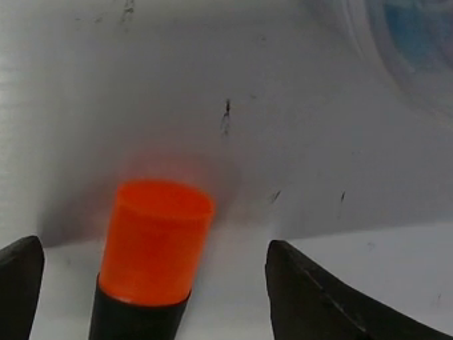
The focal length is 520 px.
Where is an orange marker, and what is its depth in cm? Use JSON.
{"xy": [161, 216], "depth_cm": 13.4}
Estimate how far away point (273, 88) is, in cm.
13.2
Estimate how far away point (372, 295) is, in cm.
17.4
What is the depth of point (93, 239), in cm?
15.6
